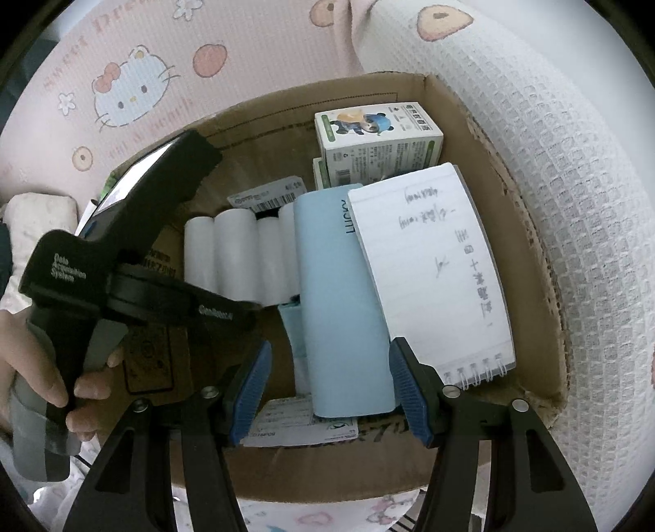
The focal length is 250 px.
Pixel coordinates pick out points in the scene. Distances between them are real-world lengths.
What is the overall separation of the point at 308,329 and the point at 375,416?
73 millimetres

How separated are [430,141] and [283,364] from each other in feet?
0.806

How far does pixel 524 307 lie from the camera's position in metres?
0.105

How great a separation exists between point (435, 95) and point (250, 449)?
27.3 centimetres

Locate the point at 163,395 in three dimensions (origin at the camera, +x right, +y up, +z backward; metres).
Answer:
(-0.149, -0.111, -0.171)

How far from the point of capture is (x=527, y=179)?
9.6 centimetres

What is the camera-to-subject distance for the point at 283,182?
22.8 cm

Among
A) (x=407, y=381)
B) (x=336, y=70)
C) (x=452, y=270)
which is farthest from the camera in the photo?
(x=336, y=70)

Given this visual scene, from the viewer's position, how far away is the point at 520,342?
0.108 meters

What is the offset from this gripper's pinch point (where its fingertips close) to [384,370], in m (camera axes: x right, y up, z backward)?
(0.032, -0.021, -0.010)

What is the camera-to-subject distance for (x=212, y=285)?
232 mm

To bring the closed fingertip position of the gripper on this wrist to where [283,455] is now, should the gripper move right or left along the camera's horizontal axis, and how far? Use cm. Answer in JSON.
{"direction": "left", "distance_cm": 2.7}

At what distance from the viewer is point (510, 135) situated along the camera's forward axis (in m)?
0.097

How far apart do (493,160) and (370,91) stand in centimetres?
10.3

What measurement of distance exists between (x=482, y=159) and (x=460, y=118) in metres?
0.033

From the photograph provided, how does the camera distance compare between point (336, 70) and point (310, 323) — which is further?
point (336, 70)

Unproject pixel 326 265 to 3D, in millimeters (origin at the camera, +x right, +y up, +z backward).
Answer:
(-1, 5, -162)

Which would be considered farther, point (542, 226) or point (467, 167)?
point (467, 167)

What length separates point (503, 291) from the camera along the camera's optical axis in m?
0.119

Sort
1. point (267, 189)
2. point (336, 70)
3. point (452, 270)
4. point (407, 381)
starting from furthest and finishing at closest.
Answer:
point (336, 70) > point (267, 189) > point (452, 270) > point (407, 381)

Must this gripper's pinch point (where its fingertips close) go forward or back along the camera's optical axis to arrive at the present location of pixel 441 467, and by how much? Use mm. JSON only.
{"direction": "back", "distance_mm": 85}

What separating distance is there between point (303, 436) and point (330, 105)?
0.759 feet

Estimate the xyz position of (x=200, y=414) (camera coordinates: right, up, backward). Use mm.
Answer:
(-40, -44, -62)

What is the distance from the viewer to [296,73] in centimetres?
33.0

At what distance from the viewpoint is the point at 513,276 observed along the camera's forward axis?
0.112 m

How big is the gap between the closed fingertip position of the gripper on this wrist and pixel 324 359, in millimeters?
27

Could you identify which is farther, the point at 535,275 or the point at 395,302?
the point at 395,302
